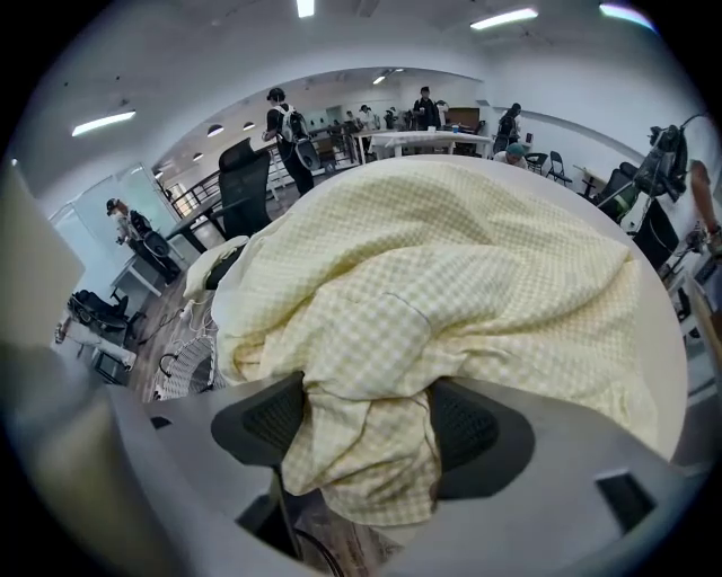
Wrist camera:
Point (362, 149) has a depth from the camera of 11.0 feet.
The distance of point (341, 165) from point (238, 221) is about 14.3 feet.
The straight-line distance between point (363, 158) and point (243, 211) is 12.2 feet.
The distance from the camera to point (363, 158) minus the distance to point (238, 221) comes out to 7.7 feet.
Point (211, 260) and point (362, 149) are 13.7 feet apart.
